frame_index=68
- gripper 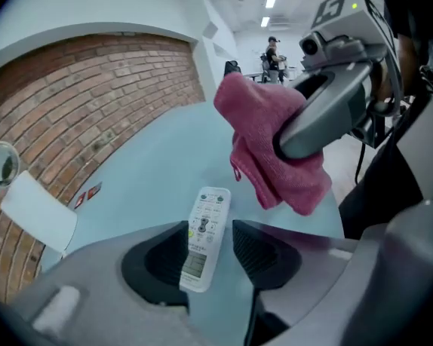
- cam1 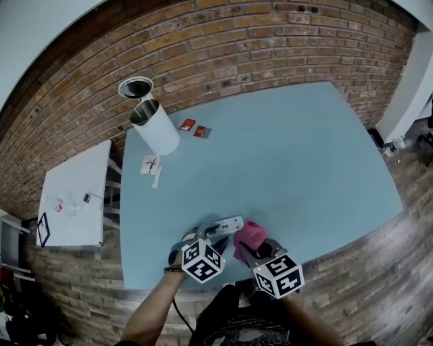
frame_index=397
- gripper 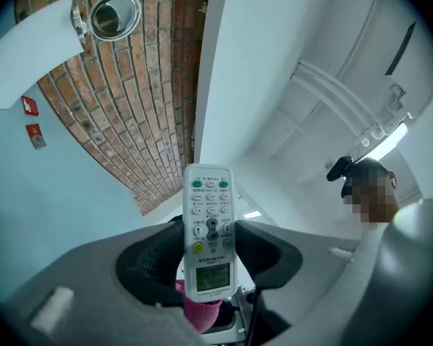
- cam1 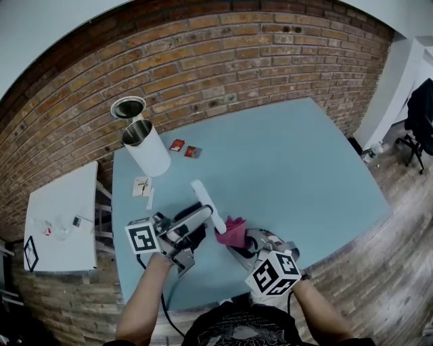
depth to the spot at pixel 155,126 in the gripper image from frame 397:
58.4 cm
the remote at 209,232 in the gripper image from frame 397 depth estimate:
8.8 cm
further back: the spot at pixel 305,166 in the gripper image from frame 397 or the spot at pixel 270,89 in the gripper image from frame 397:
the spot at pixel 305,166 in the gripper image from frame 397
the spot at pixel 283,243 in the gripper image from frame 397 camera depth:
5.4 cm
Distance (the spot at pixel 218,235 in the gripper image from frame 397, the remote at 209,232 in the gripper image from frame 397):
0.8 cm
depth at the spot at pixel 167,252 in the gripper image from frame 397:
6.6 cm
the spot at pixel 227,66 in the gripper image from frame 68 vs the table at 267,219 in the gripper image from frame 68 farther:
the spot at pixel 227,66 in the gripper image from frame 68
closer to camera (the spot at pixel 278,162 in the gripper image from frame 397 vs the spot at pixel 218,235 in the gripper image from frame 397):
the spot at pixel 218,235 in the gripper image from frame 397
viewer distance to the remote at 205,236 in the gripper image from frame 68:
12.6 cm
